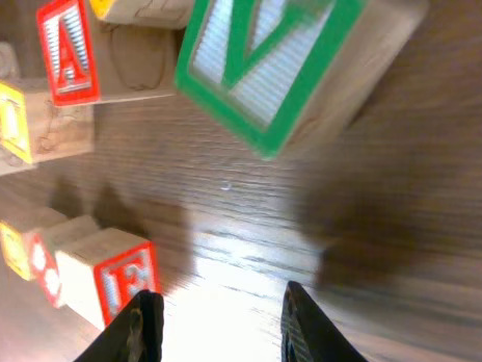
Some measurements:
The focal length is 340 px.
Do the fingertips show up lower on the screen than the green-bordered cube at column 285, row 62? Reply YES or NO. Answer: YES.
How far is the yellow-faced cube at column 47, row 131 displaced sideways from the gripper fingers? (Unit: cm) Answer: Best guess: 6.9 cm left.
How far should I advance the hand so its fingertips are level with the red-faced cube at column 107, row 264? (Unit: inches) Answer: The red-faced cube at column 107, row 264 is 1.4 in ahead.
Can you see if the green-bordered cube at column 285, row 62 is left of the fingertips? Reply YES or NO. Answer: NO
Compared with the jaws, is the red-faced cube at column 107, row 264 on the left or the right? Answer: Left, as far as I can tell.
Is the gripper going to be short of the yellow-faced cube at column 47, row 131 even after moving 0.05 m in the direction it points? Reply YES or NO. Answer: YES
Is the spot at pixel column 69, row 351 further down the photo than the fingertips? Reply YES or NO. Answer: YES.
